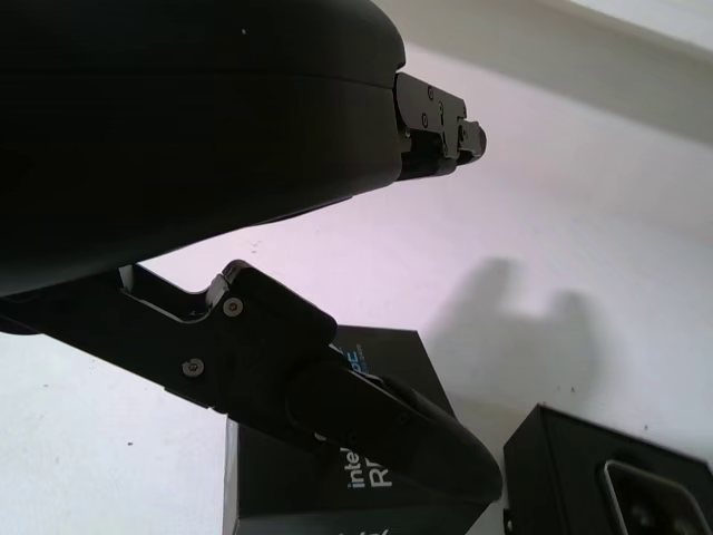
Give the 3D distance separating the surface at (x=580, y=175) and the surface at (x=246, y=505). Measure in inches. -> 17.2 inches or so.
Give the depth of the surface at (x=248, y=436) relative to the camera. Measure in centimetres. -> I'd say 13.3 centimetres.
